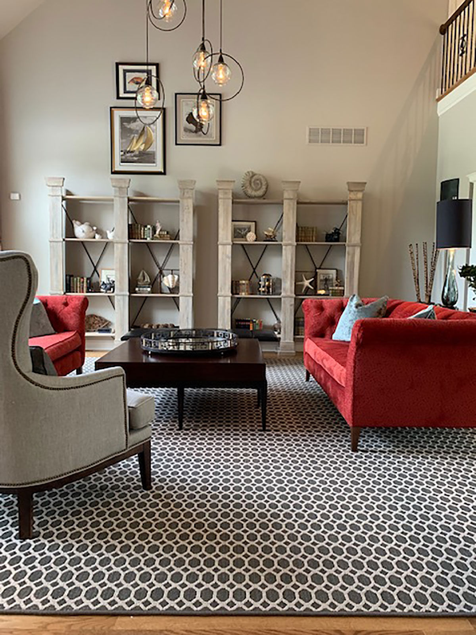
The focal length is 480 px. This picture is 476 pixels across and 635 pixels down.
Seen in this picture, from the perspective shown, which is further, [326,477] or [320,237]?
[320,237]

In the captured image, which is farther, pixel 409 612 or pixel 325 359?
pixel 325 359

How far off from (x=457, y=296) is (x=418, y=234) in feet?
7.27

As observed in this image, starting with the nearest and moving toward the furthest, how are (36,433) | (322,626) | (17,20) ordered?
(322,626), (36,433), (17,20)

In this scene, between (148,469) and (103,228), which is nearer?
(148,469)

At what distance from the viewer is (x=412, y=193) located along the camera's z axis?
6.37 m

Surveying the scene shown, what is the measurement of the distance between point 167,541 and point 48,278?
17.2 ft

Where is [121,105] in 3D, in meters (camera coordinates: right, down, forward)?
(-1.52, -2.75, 6.26)

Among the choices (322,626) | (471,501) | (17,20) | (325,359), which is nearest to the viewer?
(322,626)

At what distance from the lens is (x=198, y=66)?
3.38m

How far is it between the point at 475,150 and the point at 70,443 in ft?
17.2

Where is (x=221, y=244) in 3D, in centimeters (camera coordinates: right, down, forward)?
(-21, -91, 605)

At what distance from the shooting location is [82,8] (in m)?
6.12

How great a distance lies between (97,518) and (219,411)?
1702 millimetres

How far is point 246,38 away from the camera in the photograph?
614 cm

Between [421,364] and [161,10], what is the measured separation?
2807 mm

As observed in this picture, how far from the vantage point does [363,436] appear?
323 cm

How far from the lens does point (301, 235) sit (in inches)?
244

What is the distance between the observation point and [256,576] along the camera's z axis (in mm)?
1723

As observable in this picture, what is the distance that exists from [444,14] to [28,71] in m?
5.35

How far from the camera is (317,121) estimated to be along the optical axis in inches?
247

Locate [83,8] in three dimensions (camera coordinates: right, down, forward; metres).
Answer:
(-1.96, -3.92, 6.12)

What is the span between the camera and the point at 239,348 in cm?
382
